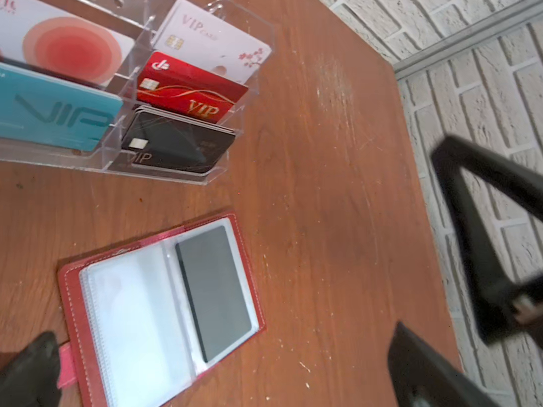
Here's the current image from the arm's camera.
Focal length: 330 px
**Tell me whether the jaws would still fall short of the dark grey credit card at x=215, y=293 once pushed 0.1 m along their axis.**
yes

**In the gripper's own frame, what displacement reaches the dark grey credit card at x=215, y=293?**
The TCP reaches the dark grey credit card at x=215, y=293 after a tool-frame translation of 0.006 m left, 0.127 m down and 0.133 m forward.

